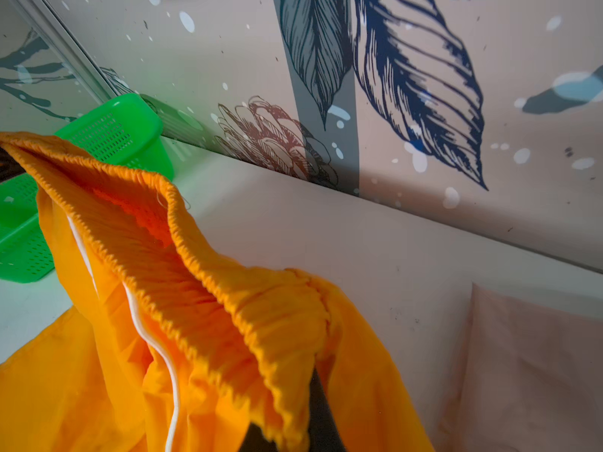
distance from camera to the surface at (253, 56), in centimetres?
about 31.0 cm
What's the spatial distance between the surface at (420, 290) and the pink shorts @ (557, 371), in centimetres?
about 10.8 cm
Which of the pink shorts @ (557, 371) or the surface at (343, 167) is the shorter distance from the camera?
the pink shorts @ (557, 371)
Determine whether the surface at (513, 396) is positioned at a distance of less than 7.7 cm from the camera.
no
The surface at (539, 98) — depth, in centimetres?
about 19.8 cm
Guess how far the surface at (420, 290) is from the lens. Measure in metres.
about 0.273 m
